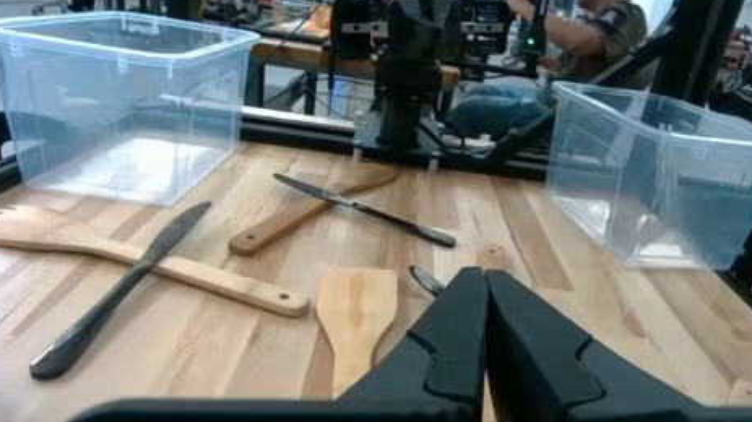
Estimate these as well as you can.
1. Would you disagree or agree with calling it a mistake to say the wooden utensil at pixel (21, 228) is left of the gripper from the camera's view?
Disagree
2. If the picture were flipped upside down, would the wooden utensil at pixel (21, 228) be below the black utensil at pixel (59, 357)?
Yes
